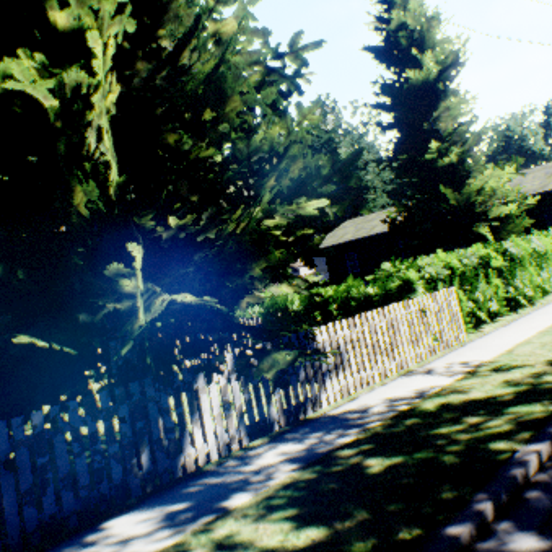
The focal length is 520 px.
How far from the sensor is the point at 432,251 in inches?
1350

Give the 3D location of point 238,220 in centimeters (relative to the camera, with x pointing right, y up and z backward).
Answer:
(-43, 64, -575)

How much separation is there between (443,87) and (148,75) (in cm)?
2979

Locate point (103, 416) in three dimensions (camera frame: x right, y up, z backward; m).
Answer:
(-1.96, -1.55, -5.93)

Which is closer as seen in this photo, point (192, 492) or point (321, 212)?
point (192, 492)

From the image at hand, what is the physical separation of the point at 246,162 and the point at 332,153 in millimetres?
1227

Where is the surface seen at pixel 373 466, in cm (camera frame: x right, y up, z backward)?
(97, -191, -563)

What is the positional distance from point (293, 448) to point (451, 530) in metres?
2.81

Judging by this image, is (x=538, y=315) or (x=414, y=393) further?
(x=538, y=315)

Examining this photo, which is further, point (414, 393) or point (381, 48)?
point (381, 48)

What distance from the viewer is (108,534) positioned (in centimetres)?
512

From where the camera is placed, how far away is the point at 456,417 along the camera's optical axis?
674 centimetres

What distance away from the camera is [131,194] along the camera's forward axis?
577cm

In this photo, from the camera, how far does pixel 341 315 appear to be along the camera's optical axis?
12.1 meters

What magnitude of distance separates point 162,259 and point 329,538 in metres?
3.43

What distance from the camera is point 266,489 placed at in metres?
5.54

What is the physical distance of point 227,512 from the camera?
5.15 metres

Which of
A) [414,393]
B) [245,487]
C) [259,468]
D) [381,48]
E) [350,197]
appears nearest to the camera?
[245,487]

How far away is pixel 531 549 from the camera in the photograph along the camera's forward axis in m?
3.93

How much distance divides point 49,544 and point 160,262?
302cm

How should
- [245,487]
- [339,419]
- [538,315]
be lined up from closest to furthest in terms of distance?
1. [245,487]
2. [339,419]
3. [538,315]

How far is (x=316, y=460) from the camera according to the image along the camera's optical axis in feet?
20.1

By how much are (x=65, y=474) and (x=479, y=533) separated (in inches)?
156
